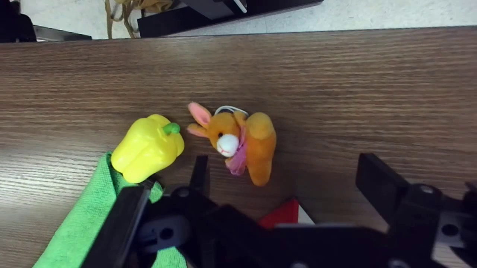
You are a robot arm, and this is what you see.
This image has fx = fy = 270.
Operator: Relative to the camera, what is the 3D location of the yellow pepper? Give three values in inches along the axes x right, y down, z forward.
Robot: [-3.1, 0.5, 9.0]
